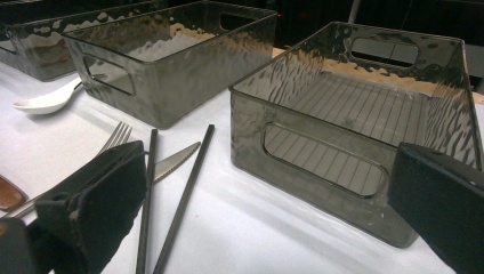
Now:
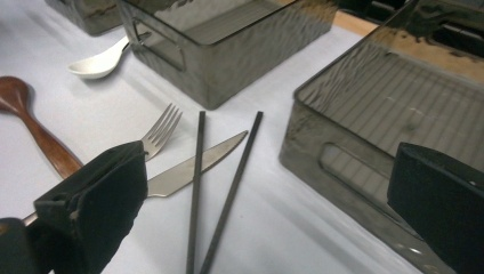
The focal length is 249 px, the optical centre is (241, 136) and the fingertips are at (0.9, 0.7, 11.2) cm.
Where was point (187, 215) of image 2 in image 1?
[138, 223]
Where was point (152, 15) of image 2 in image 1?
[100, 46]
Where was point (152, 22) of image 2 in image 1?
[101, 53]
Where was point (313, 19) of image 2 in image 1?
[252, 49]
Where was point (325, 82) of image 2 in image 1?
[262, 84]
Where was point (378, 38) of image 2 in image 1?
[308, 57]
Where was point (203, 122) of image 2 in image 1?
[155, 139]
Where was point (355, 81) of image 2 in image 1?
[296, 92]
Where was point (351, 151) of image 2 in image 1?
[288, 126]
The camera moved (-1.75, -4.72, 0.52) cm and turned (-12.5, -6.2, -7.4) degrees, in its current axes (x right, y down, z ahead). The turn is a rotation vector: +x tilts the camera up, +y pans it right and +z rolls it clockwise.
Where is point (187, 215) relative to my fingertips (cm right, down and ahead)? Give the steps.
In image 1: (138, 223)
Lens distortion: small
Corrected for the turn = (138, 223) rotated by (12.5, 6.2, 7.4) degrees = (166, 153)
Shift in y = 153 - 215 = -62 px
Pixels from centre = 153 - 136 = 17 px
Depth = (focal length * move down - pixels from centre * move ahead) / shift = (249 * (-4.72) - 17 * 0.52) / (-62) = (-1175.28 - 8.84) / (-62) = -1184.12 / (-62) = 19.1 cm
Right of the camera = (x - centre x) * depth / focal length = (187 - 241) * 19.1 / 249 = -4.1 cm
Down from the camera = (y - centre y) * depth / focal length = (215 - 136) * 19.1 / 249 = 6.1 cm
From the fingertips = (right, down, depth) - fingertips = (-4.1, 6.1, 19.1) - (0.9, 0.7, 11.2) = (-5.0, 5.4, 7.9) cm
Between the fingers? no
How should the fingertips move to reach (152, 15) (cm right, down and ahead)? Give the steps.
In image 1: (100, 46)
Lens distortion: small
Corrected for the turn = (100, 46) rotated by (12.5, 6.2, 7.4) degrees = (137, -32)
Shift in y = -32 - 15 = -47 px
Pixels from centre = -32 - 136 = -168 px
Depth = (focal length * move down - pixels from centre * move ahead) / shift = (249 * (-4.72) - (-168) * 0.52) / (-47) = (-1175.28 - (-87.36)) / (-47) = -1087.92 / (-47) = 23.1 cm
Right of the camera ≈ -8.4 cm
Down from the camera ≈ -11.4 cm
From the fingertips = (right, down, depth) - fingertips = (-8.4, -11.4, 23.1) - (0.9, 0.7, 11.2) = (-9.3, -12.1, 11.9) cm
Between the fingers? no
